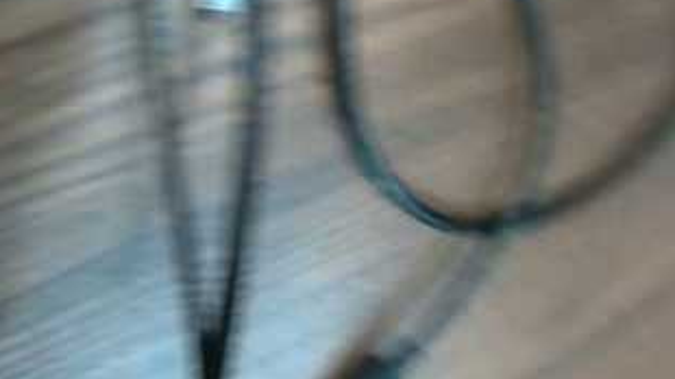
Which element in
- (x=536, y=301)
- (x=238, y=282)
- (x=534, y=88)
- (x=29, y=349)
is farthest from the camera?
(x=536, y=301)

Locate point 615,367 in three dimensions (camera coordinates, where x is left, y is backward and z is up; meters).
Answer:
(-0.105, -0.279, -0.068)

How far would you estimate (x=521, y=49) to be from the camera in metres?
0.214

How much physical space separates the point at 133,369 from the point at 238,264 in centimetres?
4.2

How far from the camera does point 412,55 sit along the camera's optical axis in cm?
20.0

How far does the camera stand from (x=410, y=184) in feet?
0.698

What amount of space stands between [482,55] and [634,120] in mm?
66

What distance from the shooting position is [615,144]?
0.793 ft

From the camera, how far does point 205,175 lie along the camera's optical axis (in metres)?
0.184

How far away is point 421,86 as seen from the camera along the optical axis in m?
0.204

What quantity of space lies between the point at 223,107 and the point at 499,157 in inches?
3.54

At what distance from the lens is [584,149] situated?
23.7cm

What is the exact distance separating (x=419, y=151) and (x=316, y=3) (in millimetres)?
54

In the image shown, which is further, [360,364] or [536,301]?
[536,301]

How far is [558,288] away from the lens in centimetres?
25.2

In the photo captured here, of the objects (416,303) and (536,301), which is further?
(536,301)

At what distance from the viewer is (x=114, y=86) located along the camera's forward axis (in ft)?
0.549

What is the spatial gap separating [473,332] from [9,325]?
14.7 centimetres

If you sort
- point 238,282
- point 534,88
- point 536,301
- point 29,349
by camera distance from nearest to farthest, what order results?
point 29,349 < point 238,282 < point 534,88 < point 536,301

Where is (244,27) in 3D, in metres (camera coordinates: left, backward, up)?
(0.023, -0.177, 0.040)

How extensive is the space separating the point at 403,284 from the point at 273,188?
57 millimetres

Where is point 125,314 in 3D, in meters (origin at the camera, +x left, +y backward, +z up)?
(0.058, -0.186, -0.034)

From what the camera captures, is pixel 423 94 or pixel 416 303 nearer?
pixel 423 94
